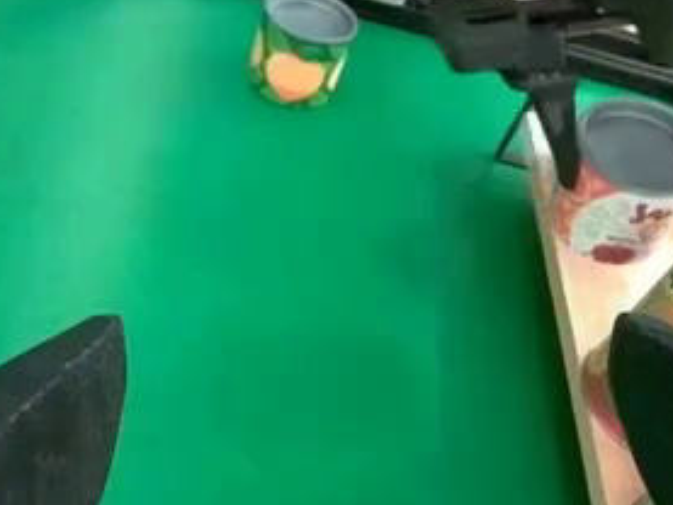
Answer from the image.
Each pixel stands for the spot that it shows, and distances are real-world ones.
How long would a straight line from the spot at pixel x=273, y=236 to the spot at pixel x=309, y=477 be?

15.0 centimeters.

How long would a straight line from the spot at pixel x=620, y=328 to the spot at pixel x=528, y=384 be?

35.3 centimeters.

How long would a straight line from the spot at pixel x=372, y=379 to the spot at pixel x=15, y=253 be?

19.8 centimeters.

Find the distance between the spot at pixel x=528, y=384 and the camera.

45.0 centimeters.

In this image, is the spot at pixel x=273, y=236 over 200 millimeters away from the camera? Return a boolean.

True

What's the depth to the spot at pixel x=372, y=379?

42.1 centimeters.

